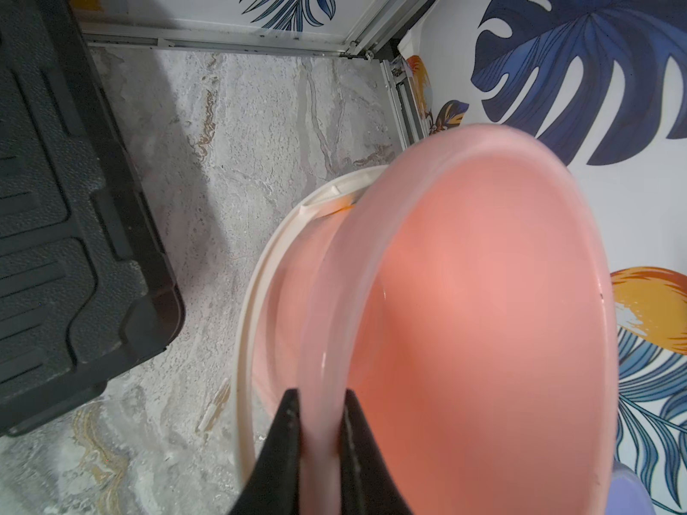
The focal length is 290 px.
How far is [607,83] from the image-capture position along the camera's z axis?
0.273 m

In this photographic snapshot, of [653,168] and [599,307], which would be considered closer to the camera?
[599,307]

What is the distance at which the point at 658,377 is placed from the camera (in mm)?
296

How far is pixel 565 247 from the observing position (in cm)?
14.6

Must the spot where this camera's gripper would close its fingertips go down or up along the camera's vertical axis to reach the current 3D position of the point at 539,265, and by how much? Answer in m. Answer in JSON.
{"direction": "up", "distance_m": 0.043}

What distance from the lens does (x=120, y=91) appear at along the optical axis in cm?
20.9

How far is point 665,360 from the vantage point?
0.948 ft

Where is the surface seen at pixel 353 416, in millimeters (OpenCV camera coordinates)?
(2, 37, 73)

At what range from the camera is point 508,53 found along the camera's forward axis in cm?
32.6

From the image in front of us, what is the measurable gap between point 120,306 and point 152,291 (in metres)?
0.016

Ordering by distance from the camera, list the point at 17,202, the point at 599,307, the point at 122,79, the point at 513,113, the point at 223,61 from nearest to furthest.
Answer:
the point at 17,202 < the point at 599,307 < the point at 122,79 < the point at 223,61 < the point at 513,113

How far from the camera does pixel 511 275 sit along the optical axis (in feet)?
0.523

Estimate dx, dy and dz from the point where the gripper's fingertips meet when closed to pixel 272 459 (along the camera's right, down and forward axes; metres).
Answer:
(-0.009, -0.005, -0.033)

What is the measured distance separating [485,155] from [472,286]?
8.7 cm

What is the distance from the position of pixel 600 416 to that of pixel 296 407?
0.165 meters

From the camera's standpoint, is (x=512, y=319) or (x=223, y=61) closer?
(x=512, y=319)

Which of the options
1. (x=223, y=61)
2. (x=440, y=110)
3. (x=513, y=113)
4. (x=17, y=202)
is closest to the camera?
(x=17, y=202)

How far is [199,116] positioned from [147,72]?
4.8cm

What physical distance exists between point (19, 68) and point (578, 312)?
30.0 centimetres

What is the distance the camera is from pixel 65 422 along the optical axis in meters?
0.180

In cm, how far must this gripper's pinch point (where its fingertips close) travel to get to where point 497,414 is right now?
12.0

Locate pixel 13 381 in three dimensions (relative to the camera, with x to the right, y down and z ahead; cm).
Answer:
(-14.7, 5.2, 12.0)

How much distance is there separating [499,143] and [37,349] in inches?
8.28

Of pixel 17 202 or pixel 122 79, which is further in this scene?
pixel 122 79

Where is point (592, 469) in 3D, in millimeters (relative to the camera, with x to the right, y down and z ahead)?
(119, 95, 152)

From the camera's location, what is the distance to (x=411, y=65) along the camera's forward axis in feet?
1.383

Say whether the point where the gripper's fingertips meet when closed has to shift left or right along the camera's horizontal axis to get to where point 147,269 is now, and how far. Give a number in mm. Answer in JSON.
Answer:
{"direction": "left", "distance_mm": 103}
